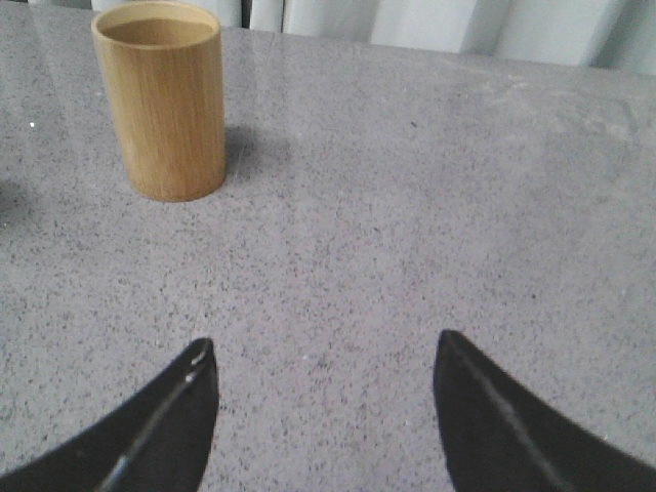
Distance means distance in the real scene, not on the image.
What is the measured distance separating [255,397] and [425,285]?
14.7 centimetres

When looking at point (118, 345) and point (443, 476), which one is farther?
point (118, 345)

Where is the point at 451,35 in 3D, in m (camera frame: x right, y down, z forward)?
(0.164, -0.257, 0.657)

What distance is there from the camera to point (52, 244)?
35.8 centimetres

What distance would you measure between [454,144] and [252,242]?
246mm

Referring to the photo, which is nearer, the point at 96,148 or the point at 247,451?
the point at 247,451

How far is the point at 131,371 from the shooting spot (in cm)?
29.4

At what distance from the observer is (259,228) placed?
1.285 feet

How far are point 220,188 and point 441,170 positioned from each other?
0.669 ft

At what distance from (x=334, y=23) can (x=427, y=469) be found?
22.28 inches

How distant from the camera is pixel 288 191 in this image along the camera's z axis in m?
0.428

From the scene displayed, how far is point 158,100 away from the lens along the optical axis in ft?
1.077

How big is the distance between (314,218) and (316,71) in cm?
25.7

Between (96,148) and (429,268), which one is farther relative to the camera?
(96,148)

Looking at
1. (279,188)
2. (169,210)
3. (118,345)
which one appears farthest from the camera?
(279,188)

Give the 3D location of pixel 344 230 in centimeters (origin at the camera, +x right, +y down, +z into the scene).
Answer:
(1.6, -0.3, 40.0)

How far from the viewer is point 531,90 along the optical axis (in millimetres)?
611

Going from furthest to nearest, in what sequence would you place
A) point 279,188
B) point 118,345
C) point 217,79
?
point 279,188, point 217,79, point 118,345

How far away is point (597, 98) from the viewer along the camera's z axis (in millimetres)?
612

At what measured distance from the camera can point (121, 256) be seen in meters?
0.356

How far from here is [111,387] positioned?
286 millimetres

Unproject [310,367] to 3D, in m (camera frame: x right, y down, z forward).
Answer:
(-0.009, 0.081, 0.307)
